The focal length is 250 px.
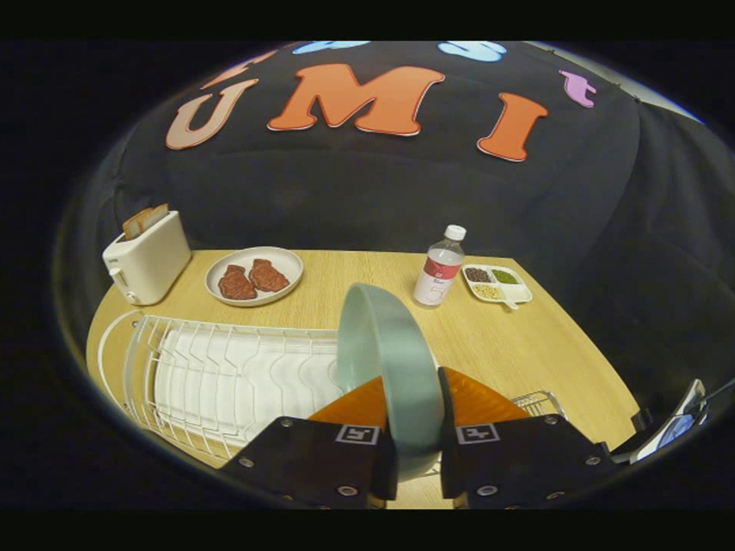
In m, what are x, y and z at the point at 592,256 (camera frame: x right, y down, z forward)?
(0.782, -0.090, 0.616)

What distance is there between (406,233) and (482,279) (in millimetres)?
219

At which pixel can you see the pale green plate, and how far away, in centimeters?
(387, 360), 9.4 centimeters

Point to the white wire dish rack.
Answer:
(221, 375)

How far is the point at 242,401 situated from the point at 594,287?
108.6 centimetres

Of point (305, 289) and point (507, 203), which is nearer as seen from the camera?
point (305, 289)

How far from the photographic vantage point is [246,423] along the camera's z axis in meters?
0.22

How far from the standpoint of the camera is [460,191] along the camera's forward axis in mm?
521

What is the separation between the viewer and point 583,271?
66.2 centimetres

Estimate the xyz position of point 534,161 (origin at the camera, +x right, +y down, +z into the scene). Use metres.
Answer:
(0.394, -0.338, 0.457)

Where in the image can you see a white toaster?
[145,256]

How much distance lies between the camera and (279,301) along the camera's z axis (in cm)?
41.3

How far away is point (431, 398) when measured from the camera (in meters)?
0.09

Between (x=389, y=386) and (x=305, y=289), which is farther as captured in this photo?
(x=305, y=289)

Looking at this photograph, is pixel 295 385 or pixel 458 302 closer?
pixel 295 385

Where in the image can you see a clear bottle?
[440,268]

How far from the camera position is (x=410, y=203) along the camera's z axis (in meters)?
0.54

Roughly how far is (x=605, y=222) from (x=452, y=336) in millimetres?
733

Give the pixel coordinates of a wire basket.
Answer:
[540,401]

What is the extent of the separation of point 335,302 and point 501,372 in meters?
0.30

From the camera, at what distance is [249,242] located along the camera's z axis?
57.8cm

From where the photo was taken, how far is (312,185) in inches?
19.69

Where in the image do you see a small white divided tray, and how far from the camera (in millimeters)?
(498,285), 493 millimeters
